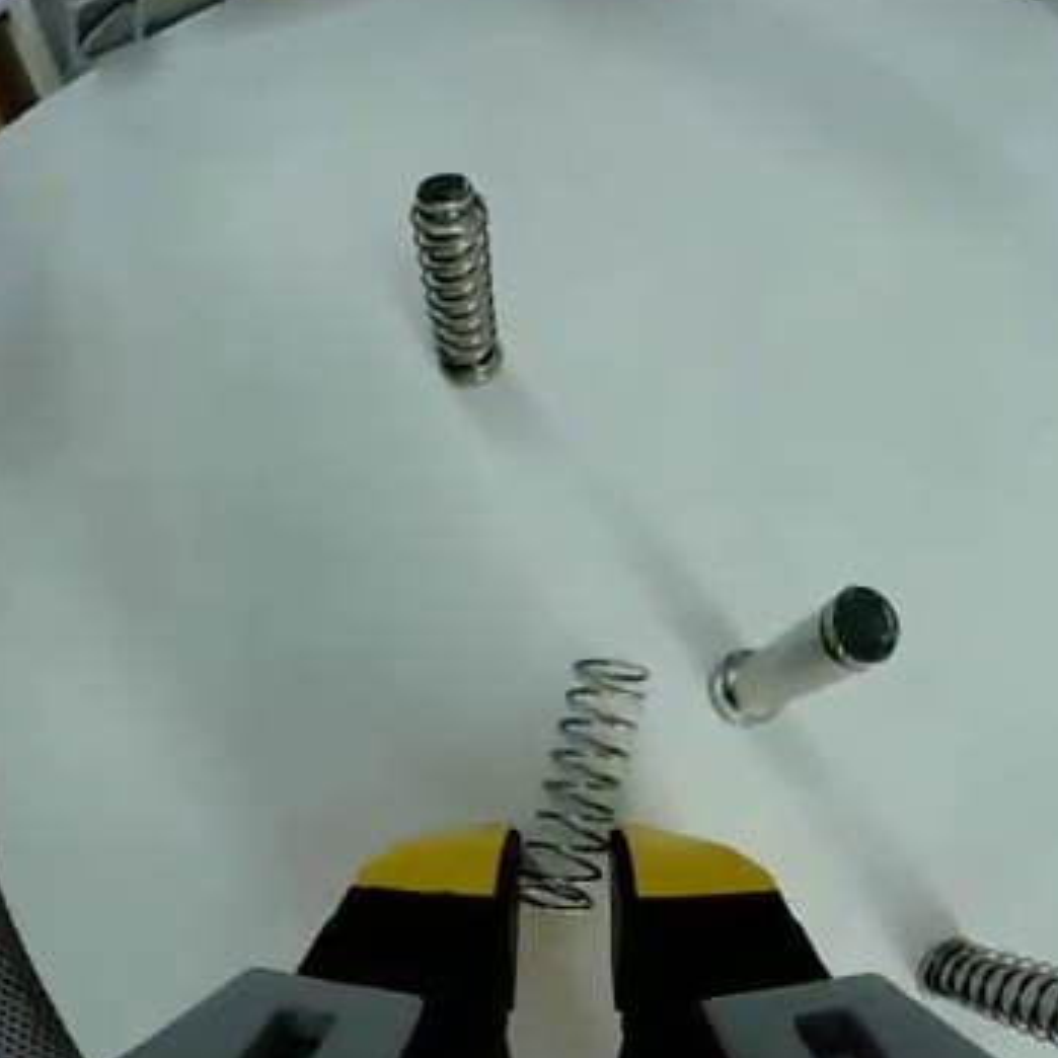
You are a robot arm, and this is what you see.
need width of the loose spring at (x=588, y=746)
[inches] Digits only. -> 0.6
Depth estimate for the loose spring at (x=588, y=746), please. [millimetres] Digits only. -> 129
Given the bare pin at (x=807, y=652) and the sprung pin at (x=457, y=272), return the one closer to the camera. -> bare pin
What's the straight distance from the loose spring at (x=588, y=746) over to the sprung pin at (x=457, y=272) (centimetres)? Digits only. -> 10.3
